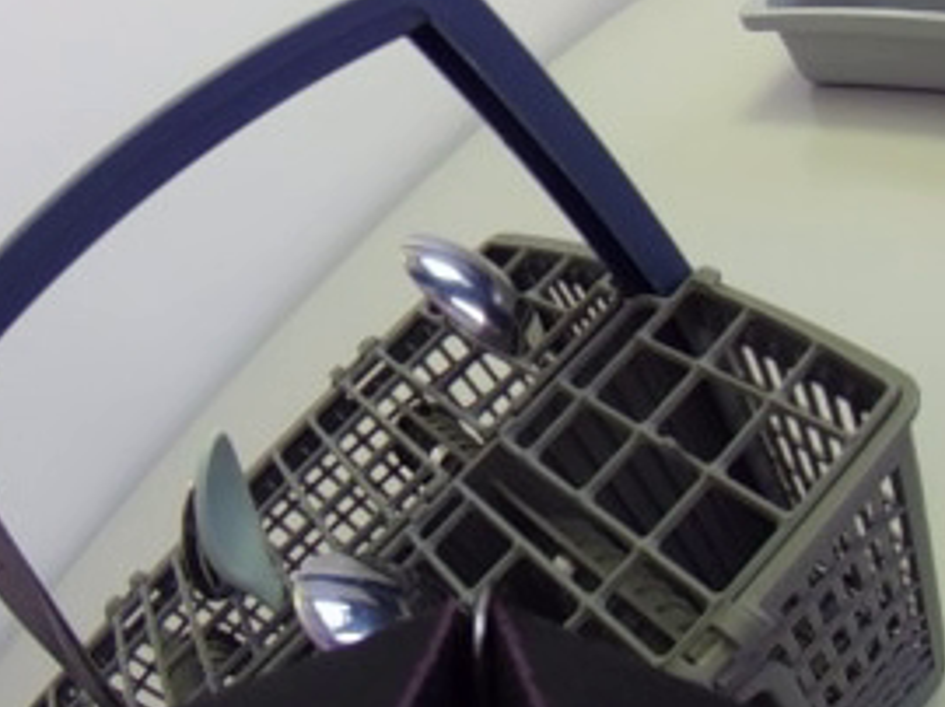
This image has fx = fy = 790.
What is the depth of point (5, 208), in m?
0.484
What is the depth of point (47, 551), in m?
0.562
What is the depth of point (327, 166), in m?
0.615
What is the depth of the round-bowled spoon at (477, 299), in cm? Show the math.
True span ≈ 3.5 cm
Endpoints: (411, 242), (522, 338)
Apparent span = √((522 − 411)² + (338 − 242)²) = 147 px
Distance from the camera = focal length × true span / apparent span = 790 × 3.5 / 147 = 18.8 cm
